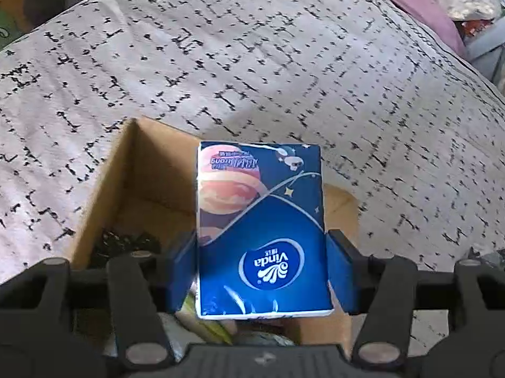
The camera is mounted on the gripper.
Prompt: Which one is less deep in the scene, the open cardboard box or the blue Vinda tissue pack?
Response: The blue Vinda tissue pack

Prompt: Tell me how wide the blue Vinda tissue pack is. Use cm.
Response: ~4.5 cm

